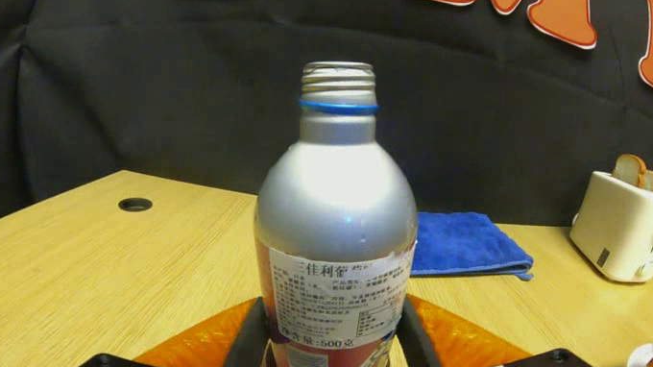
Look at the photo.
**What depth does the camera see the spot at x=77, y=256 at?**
Roughly 268 mm

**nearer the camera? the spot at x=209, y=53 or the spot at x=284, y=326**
The spot at x=284, y=326

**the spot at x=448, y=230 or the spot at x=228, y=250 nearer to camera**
The spot at x=228, y=250

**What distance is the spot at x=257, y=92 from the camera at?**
Roughly 451 mm

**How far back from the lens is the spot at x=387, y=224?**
Roughly 94 mm

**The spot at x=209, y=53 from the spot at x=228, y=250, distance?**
Roughly 341 mm

